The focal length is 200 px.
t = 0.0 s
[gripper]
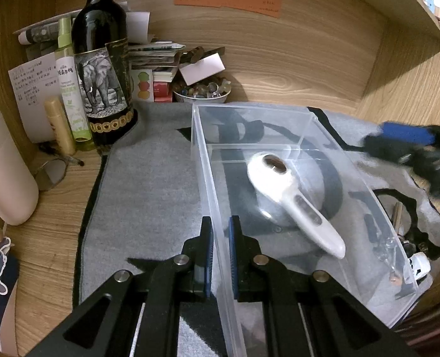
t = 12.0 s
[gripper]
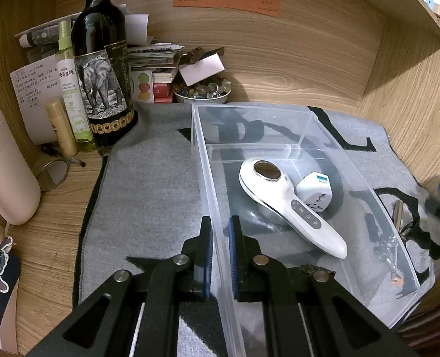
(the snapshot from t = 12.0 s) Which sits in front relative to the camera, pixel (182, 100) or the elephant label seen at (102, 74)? elephant label seen at (102, 74)
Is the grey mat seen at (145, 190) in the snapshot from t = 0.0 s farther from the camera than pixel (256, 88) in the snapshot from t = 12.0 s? no
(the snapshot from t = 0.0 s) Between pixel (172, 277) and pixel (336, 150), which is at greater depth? pixel (336, 150)
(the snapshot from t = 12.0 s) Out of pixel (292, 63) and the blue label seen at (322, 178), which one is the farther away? pixel (292, 63)
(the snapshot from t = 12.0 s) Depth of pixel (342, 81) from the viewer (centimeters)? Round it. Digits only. 39
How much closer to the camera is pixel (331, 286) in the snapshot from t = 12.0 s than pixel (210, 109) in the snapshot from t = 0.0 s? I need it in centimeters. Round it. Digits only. 15
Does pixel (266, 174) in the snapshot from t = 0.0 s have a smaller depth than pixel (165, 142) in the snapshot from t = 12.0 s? yes
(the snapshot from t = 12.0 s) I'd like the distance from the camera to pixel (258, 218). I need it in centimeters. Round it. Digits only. 20
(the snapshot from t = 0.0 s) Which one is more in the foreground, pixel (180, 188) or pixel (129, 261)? pixel (129, 261)
